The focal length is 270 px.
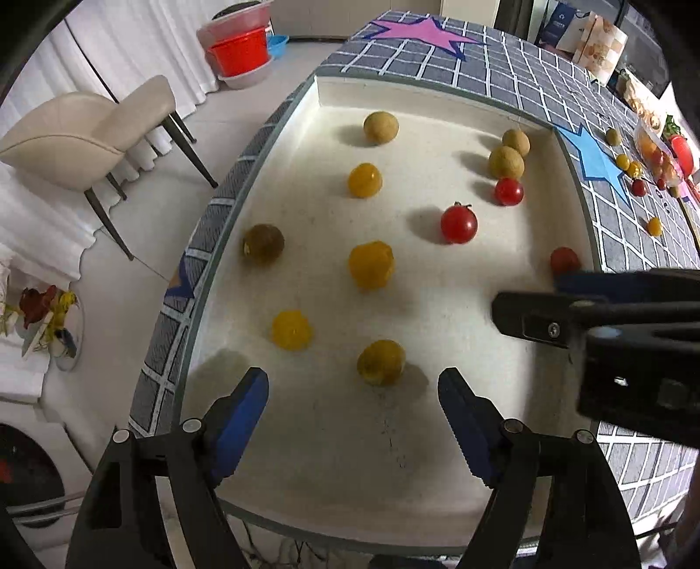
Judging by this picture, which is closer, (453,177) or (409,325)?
(409,325)

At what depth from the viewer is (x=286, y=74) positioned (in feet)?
3.563

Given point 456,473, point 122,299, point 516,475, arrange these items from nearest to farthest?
1. point 516,475
2. point 456,473
3. point 122,299

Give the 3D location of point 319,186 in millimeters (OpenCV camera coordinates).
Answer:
(-22, -73, 164)

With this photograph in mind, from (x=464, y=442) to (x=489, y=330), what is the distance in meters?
0.075

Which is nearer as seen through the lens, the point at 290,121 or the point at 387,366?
the point at 387,366

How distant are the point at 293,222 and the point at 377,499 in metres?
0.163

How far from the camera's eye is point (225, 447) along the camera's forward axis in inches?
2.69

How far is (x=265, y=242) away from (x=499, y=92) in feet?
1.001

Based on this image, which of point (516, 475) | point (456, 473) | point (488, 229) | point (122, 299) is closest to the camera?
point (516, 475)

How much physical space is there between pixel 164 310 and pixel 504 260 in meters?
0.220

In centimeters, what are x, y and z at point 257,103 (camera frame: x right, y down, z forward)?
(-46.5, -95.0, 100.6)

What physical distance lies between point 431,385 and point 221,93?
175.7cm

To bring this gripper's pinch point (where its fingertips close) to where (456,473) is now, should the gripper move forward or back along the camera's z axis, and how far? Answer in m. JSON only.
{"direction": "back", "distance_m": 0.018}

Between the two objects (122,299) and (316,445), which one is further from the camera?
(122,299)

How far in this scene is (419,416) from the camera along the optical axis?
122mm

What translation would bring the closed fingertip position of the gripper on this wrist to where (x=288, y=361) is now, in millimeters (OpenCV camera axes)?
(-33, -3, 3)

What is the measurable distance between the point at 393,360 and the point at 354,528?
0.314 feet

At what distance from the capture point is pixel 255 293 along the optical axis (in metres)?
0.144

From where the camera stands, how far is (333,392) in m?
0.128

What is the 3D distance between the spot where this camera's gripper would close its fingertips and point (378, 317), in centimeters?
2.9

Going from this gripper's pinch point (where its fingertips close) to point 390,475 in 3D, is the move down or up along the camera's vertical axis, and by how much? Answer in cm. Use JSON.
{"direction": "down", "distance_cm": 5.4}

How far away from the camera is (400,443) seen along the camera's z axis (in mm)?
119

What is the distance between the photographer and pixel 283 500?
0.363 feet

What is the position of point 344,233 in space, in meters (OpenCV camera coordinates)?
(-0.005, -0.038, 0.152)

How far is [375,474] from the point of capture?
115mm

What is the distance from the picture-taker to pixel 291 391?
0.128 m
